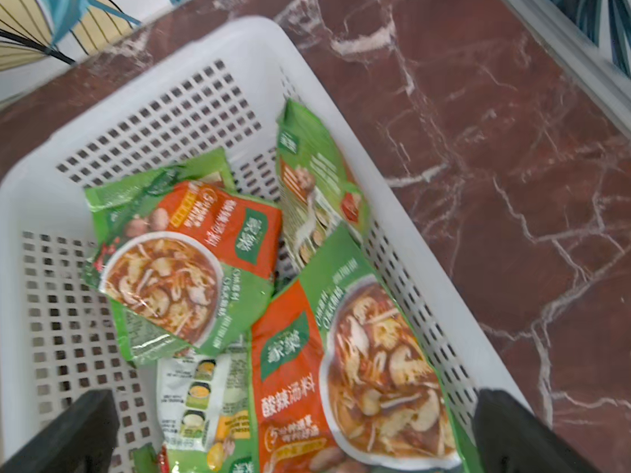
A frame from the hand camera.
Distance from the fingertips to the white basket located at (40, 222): 12.3in.
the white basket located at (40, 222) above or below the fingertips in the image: Above.
